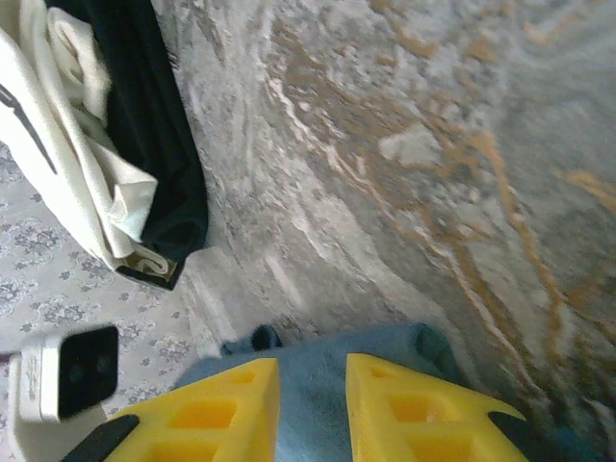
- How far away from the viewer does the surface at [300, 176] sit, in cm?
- 11.9 centimeters
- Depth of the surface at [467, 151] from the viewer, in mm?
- 64 millimeters
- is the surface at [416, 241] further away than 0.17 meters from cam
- no
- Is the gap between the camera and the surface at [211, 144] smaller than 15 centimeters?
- no
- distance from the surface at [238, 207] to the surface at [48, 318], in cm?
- 50.5 centimeters
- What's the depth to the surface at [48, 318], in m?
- 0.534 meters
